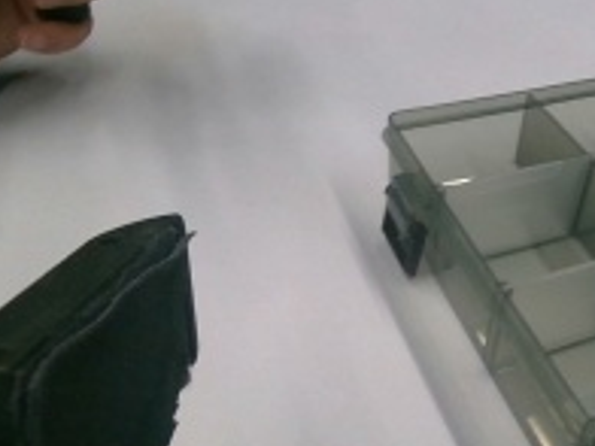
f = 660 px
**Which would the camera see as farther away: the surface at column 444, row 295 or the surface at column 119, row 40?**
Farther: the surface at column 119, row 40

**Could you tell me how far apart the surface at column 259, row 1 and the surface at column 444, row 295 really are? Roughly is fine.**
Approximately 11 inches.

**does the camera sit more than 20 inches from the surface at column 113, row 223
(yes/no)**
No

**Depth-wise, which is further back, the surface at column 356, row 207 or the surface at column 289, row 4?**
The surface at column 289, row 4 is further away.

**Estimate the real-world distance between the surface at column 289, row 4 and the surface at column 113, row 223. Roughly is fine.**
roughly 8 inches

